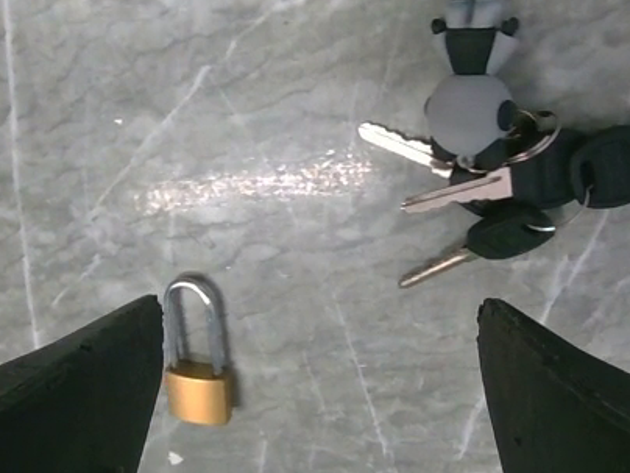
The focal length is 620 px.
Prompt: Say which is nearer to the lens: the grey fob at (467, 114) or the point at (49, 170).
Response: the grey fob at (467, 114)

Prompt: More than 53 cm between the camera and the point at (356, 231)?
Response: no

